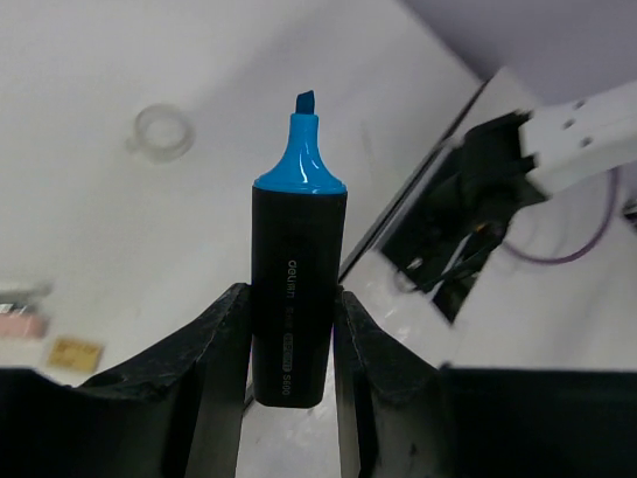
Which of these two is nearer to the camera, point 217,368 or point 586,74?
point 217,368

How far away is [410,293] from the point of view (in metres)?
0.486

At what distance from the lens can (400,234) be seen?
50.4cm

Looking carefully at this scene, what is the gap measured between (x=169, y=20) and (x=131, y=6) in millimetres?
39

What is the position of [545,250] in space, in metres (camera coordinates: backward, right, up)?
(-0.599, 0.296, -0.015)

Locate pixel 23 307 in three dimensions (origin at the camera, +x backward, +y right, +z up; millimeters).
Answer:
(-341, -225, -52)

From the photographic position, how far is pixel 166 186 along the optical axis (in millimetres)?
422

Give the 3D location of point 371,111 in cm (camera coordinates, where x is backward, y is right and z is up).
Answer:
(-55.8, 6.4, 15.4)

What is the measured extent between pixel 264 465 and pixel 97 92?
0.366m

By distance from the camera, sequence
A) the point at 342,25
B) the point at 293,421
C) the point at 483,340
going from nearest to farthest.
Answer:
the point at 293,421 → the point at 483,340 → the point at 342,25

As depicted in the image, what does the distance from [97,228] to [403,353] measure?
36.3cm

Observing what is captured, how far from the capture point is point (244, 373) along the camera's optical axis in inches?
3.62

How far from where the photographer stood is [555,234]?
617 millimetres

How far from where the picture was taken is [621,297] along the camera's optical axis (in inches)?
24.76

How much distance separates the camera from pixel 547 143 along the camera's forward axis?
1.262 feet

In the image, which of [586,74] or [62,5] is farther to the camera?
[586,74]

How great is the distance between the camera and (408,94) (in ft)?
1.953

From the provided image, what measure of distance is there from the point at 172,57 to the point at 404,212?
29.7cm

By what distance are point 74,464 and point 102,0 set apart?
53.7cm

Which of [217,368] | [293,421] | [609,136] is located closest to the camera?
[217,368]

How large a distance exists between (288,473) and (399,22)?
1.880 feet

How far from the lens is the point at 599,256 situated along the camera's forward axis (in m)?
0.639

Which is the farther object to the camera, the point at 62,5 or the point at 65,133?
the point at 62,5
